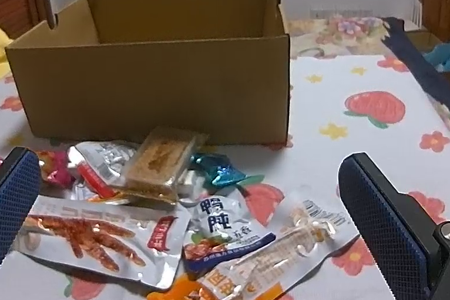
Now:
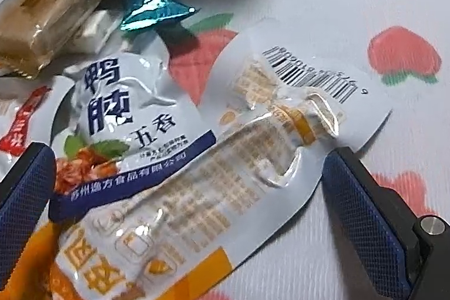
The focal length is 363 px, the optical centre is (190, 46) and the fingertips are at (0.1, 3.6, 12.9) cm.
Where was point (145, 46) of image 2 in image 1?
[229, 193]
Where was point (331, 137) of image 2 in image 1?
[331, 239]
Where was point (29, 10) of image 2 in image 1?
[155, 168]
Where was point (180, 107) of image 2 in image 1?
[252, 224]
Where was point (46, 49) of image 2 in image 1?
[175, 191]
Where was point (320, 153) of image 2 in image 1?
[325, 246]
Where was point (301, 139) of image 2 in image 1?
[317, 239]
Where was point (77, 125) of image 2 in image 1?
[200, 228]
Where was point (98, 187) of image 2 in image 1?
[219, 255]
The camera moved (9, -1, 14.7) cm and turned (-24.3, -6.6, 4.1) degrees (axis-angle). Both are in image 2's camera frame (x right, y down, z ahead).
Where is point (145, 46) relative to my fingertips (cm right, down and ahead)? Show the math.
Match in image 1: (229, 193)
Lens distortion: large, but it has little effect on this depth
Without the rotation = (229, 193) rotated by (24.3, 6.6, -4.1) degrees = (273, 28)
Shift in x = 273 - 145 = 128 px
Pixels from centre = 273 - 190 = 83 px
Depth = (focal length × move right - pixels from centre × move ahead) / shift = (363 × 9 - 83 × 14.7) / 128 = (3267 - 1220.1) / 128 = 2046.9 / 128 = 16.0 cm
Right of the camera = (x - centre x) × depth / focal length = (145 - 190) × 16.0 / 363 = -2.0 cm
Down from the camera = (y - centre y) × depth / focal length = (46 - 46) × 16.0 / 363 = 0.0 cm
From the fingertips = (right, down, depth) - fingertips = (-2.0, 0.0, 16.0) - (0.1, 3.6, 12.9) = (-2.1, -3.6, 3.1) cm
Between the fingers? no
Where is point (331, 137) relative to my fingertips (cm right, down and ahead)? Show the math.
Match in image 1: (331, 239)
Lens distortion: too large to triangulate
Estimated depth ≈ 11.3 cm
Right of the camera ≈ 4.8 cm
Down from the camera ≈ 3.1 cm
From the fingertips = (right, down, depth) - fingertips = (4.8, 3.1, 11.3) - (0.1, 3.6, 12.9) = (4.7, -0.5, -1.6) cm
Between the fingers? maybe
